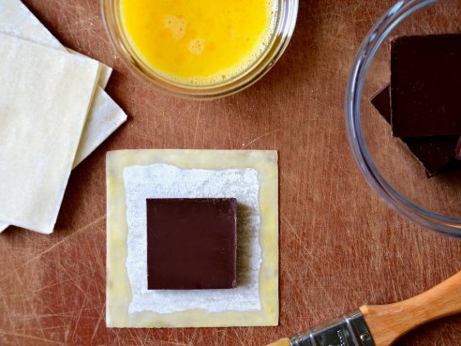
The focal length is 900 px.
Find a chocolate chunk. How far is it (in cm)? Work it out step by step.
Location: (434, 82)
Edge pixels: (406, 137), (459, 34)
Size in the image = sqrt((459 - 406)^2 + (137 - 34)^2) = 116 px
Actual size: about 5.4 cm
Depth = focal length * actual size / size in the image = 900 * 5.4 / 116 = 41.9 cm
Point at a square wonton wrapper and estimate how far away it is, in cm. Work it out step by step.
Location: (121, 234)
Edge pixels: (111, 326), (267, 152)
Size in the image = sqrt((267 - 111)^2 + (326 - 152)^2) = 234 px
Actual size: about 11.6 cm
Depth = focal length * actual size / size in the image = 900 * 11.6 / 234 = 44.6 cm
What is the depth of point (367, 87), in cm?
43.4
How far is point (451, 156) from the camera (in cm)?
42.3
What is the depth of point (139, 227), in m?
0.446
